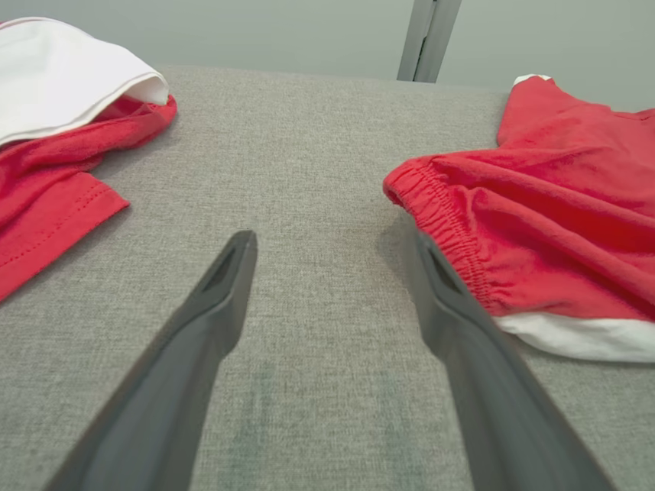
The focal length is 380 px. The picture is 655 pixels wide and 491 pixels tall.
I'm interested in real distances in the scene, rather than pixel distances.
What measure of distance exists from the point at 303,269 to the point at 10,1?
678 millimetres

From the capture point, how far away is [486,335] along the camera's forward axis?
0.073 metres

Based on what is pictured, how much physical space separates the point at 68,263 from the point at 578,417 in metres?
0.230

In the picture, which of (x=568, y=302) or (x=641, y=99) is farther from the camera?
(x=641, y=99)

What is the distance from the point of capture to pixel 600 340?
6.26 inches

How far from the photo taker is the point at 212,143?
0.803 feet

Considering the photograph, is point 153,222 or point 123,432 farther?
point 153,222

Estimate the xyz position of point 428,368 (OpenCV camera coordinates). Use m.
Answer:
(0.042, 0.050, 0.157)

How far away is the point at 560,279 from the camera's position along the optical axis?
0.159 m

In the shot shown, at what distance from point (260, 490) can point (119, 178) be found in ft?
0.587

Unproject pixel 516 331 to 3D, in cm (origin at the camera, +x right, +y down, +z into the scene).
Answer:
(7.9, 3.6, 15.9)

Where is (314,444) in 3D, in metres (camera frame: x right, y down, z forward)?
(-0.005, 0.070, 0.135)

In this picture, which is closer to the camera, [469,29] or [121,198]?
[121,198]

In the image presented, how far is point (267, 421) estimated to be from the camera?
138 millimetres

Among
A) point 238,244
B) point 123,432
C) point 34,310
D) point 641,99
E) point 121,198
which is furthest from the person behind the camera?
point 641,99

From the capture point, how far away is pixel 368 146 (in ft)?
0.851

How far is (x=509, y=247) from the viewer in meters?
0.161

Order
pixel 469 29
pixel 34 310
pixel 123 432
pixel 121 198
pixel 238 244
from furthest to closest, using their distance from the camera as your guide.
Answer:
pixel 469 29 → pixel 121 198 → pixel 34 310 → pixel 238 244 → pixel 123 432

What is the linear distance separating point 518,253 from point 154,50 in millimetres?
644

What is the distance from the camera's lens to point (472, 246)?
6.09 inches

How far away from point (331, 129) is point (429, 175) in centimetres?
12.9

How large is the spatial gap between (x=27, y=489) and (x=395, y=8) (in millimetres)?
678

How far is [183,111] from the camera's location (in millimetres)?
272
